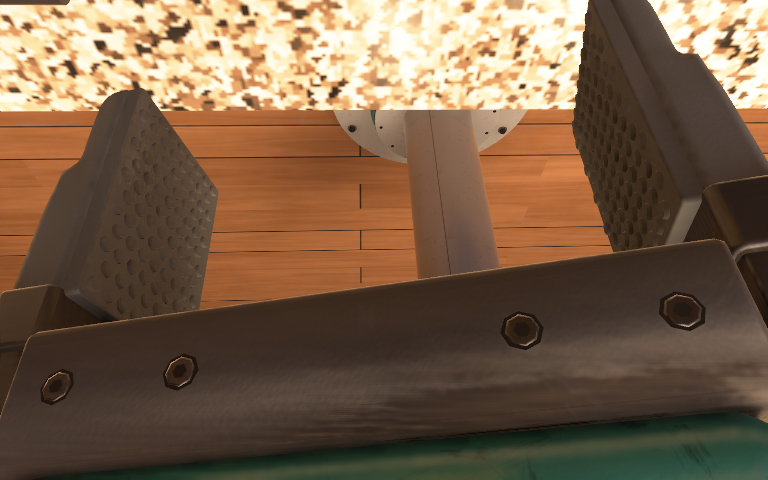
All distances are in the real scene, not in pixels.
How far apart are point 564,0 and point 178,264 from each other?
0.193m

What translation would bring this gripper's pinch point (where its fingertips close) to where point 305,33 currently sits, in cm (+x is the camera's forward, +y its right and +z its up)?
(10.6, -3.1, 5.9)

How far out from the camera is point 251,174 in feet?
5.572

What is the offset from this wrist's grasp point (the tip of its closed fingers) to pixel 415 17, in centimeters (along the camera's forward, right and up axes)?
(10.2, 1.6, 6.4)

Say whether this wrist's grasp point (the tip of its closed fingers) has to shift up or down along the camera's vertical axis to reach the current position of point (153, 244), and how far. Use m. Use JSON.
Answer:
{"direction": "down", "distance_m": 0.032}

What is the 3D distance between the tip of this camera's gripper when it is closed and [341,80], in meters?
0.136

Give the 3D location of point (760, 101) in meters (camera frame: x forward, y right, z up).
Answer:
(0.277, 0.194, 0.072)

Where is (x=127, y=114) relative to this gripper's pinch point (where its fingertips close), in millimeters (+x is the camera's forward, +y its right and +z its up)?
(-14, -52, -4)

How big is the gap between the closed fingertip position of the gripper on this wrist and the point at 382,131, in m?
1.274

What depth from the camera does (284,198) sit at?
1.804 m

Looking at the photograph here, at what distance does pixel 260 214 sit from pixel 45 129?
671 mm

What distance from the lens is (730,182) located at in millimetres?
74

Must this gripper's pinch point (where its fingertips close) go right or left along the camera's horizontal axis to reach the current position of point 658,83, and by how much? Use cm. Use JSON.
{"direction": "right", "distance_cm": 4.8}

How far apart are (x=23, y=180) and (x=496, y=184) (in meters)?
1.504

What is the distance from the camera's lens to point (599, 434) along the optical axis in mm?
56

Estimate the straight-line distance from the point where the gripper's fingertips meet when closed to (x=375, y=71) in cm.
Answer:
13.3

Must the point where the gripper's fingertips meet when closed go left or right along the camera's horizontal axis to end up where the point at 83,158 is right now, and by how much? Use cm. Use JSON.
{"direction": "left", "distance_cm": 5.8}

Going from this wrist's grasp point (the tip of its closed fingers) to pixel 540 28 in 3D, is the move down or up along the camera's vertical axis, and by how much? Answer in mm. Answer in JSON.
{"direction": "up", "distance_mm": 62}

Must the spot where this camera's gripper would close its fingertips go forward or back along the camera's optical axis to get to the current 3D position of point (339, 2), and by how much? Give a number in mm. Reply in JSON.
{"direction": "forward", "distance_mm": 95}

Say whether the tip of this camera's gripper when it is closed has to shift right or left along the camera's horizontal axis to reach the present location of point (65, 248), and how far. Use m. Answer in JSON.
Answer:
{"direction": "left", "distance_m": 0.053}
